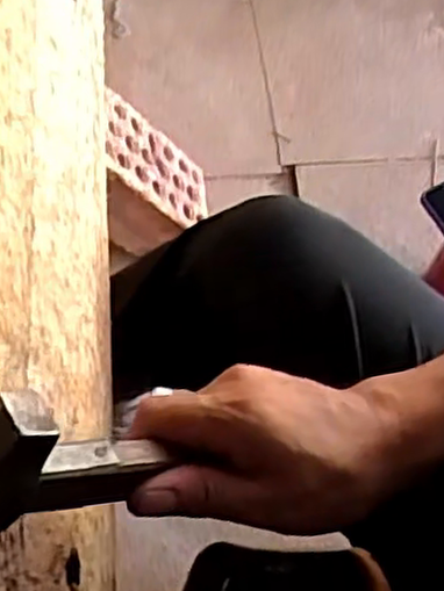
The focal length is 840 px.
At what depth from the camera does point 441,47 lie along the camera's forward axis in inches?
46.91

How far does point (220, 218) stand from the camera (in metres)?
0.595

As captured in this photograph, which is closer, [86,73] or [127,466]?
[127,466]

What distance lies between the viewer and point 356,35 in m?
1.204

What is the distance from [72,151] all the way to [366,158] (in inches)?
26.28

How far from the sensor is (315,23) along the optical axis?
120.9cm

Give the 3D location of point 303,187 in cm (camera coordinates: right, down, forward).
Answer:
(10.8, -14.1, 110.6)

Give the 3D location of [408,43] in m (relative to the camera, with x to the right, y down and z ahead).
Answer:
(0.266, -0.358, 1.198)

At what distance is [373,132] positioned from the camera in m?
1.133

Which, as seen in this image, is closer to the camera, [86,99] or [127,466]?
[127,466]

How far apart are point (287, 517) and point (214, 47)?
3.040 ft

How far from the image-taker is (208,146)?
111.4 centimetres

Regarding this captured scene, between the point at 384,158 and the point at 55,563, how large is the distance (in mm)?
837

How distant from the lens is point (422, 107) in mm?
1152

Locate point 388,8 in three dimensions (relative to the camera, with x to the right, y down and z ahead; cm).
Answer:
(24.1, -41.4, 122.0)

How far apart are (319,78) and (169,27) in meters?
0.220

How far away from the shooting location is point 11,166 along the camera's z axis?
1.470ft

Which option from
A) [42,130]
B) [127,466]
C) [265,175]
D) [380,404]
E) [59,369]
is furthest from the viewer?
[265,175]

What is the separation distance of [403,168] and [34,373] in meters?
0.792

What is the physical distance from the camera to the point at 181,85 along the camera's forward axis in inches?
45.49

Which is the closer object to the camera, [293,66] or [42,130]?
[42,130]

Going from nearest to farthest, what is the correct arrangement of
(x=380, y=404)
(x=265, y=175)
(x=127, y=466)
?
(x=127, y=466)
(x=380, y=404)
(x=265, y=175)

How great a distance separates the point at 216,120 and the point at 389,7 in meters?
0.321
